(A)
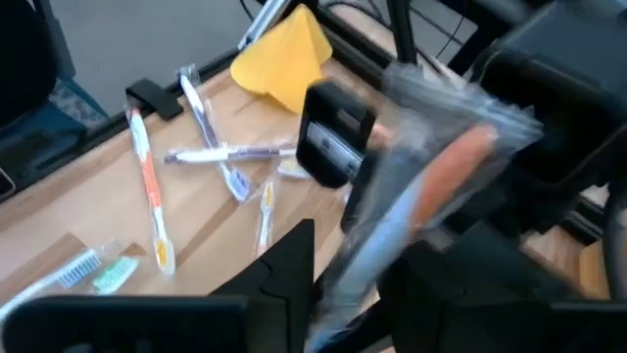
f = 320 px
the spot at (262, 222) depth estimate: 321 millimeters.
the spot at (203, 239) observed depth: 296 millimeters.
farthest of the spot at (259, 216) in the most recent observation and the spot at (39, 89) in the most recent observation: The spot at (39, 89) in the most recent observation.
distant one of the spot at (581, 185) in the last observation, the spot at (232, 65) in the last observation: The spot at (232, 65) in the last observation.
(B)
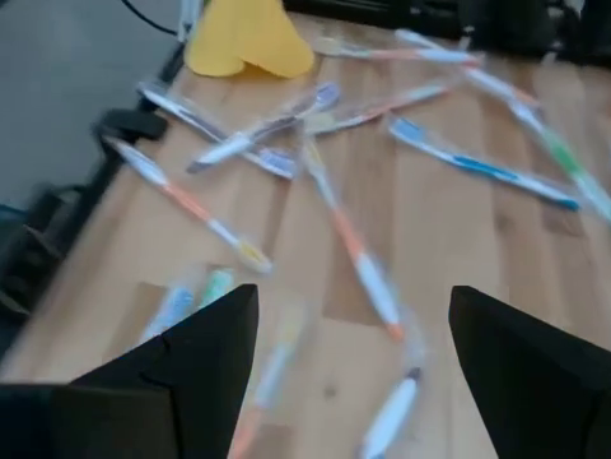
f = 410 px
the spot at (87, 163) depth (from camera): 1455 millimeters.
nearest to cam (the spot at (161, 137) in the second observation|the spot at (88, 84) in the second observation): The spot at (161, 137) in the second observation.
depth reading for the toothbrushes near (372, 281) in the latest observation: 300 millimeters.
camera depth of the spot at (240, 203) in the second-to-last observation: 325 millimeters.
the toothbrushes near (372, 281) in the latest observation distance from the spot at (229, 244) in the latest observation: 110 millimeters.
